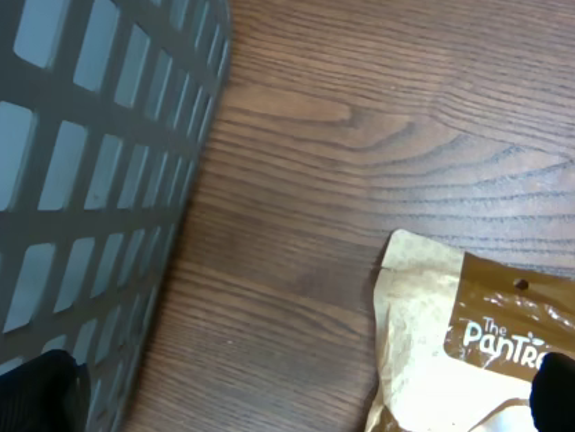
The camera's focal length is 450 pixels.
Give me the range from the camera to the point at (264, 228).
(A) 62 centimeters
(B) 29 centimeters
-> (B)
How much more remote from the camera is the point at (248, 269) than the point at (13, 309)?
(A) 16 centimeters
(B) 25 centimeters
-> (A)
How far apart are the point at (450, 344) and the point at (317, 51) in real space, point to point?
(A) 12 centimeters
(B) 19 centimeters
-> (B)
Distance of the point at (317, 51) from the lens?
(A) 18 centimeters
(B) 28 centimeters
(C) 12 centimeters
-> (B)
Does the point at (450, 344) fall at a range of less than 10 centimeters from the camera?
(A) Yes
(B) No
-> (B)
